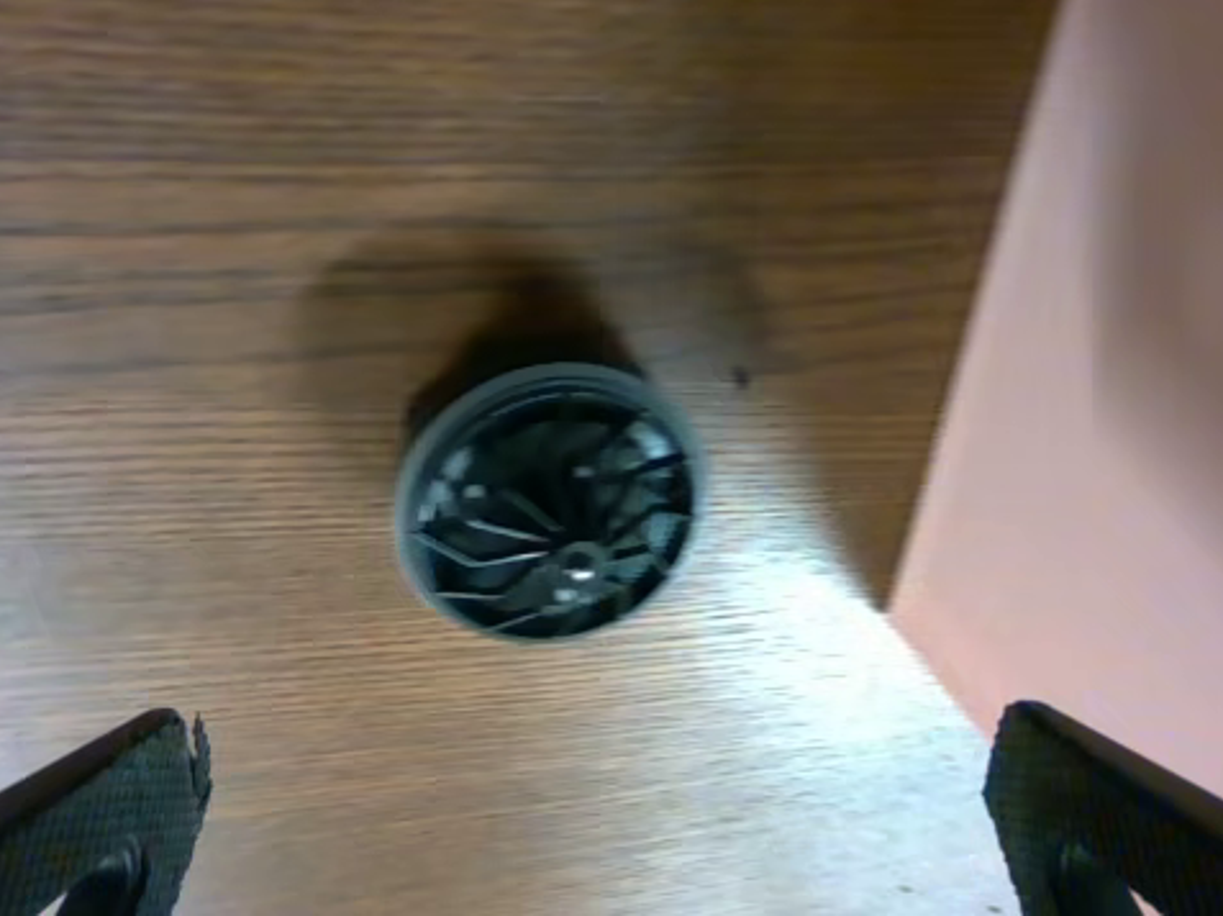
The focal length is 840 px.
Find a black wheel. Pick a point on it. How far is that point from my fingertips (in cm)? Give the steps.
Where the fingertips would meet: at (598, 751), depth ≈ 9.5 cm
Black wheel: at (552, 475), depth ≈ 13.6 cm
Forward = object depth - fingertip depth = 13.6 - 9.5 = 4.1 cm
Right of the fingertips ≈ -0.8 cm
Down from the fingertips ≈ -3.1 cm
Distance = √(forward² + right² + down²) = √(4.1² + (-0.8)² + (-3.1)²) = 5.2 cm
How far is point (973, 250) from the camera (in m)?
0.16
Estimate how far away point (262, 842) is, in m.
0.18
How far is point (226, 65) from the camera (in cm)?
11.6
